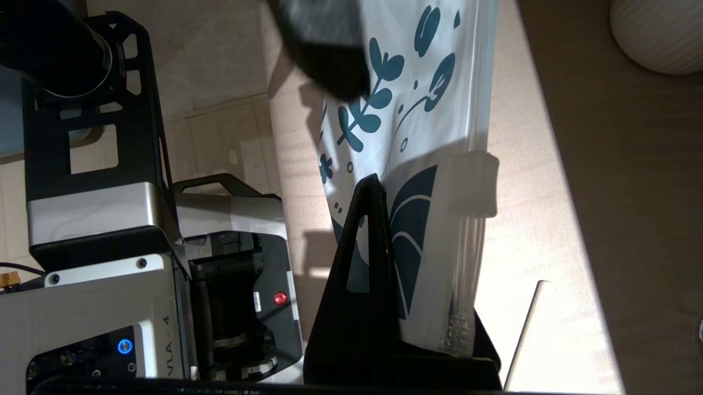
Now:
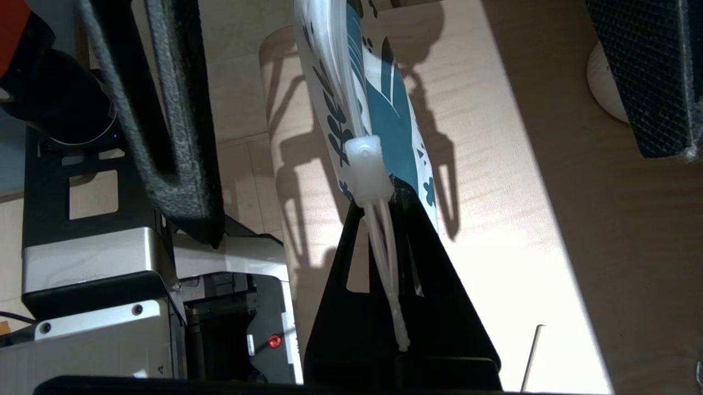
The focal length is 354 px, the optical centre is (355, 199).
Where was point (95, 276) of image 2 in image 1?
[98, 230]
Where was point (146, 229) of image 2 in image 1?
[147, 184]
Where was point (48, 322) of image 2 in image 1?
[56, 274]
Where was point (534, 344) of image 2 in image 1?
[534, 299]
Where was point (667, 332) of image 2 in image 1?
[672, 289]
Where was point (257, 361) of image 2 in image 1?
[264, 316]
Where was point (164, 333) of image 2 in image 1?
[168, 286]
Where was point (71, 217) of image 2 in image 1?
[73, 172]
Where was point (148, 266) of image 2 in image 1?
[150, 221]
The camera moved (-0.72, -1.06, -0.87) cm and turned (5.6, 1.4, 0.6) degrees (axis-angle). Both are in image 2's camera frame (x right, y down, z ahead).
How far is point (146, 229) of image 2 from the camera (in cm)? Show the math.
In image 1: (147, 184)
Lens distortion: small
Corrected for the turn = (147, 184) rotated by (-5.6, -1.4, -0.6) degrees = (135, 221)
Shift in x = 135 − 146 = -11 px
Pixels from centre = 135 − 355 = -220 px
Depth = (focal length × move right − pixels from centre × move ahead) / shift = (354 × (-0.72) − (-220) × (-0.87)) / (-11) = (-254.88 − 191.4) / (-11) = -446.28 / (-11) = 40.6 cm
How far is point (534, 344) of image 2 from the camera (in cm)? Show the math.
In image 1: (534, 299)
Lens distortion: small
Corrected for the turn = (534, 299) rotated by (-5.6, -1.4, -0.6) degrees = (530, 334)
Shift in y = 334 − 344 = -10 px
Pixels from centre = 334 − 199 = 135 px
Depth = (focal length × move down − pixels from centre × move ahead) / shift = (354 × (-1.06) − 135 × (-0.87)) / (-10) = (-375.24 − (-117.45)) / (-10) = -257.79 / (-10) = 25.8 cm
